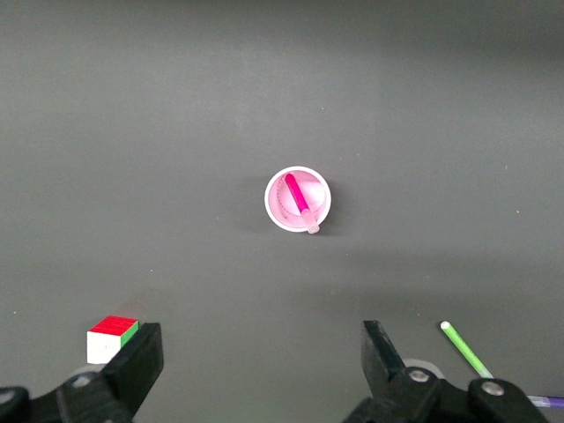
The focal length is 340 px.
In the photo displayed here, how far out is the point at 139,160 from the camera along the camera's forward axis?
0.577 meters

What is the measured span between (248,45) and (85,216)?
1.333 ft

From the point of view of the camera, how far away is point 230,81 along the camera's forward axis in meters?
0.540

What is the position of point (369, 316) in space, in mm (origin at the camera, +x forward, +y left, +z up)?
(579, -144, -172)

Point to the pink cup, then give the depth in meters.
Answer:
(275,208), 0.498 meters

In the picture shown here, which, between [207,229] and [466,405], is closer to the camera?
[466,405]

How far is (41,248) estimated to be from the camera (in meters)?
0.625

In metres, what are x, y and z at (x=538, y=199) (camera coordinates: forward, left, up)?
(0.521, -0.391, 0.024)

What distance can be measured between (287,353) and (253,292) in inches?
5.06

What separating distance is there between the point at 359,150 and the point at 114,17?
0.446m

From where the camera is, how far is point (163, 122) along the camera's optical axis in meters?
0.562

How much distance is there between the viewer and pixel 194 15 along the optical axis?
1.740 feet

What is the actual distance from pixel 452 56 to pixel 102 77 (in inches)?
21.77

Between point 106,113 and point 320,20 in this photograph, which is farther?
point 106,113

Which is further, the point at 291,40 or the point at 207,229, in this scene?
the point at 207,229

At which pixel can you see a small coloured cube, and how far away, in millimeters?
(113, 337), 574 millimeters

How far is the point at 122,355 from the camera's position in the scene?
0.401 ft

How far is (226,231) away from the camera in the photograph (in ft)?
1.908

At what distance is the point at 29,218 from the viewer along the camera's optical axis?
61.7 centimetres
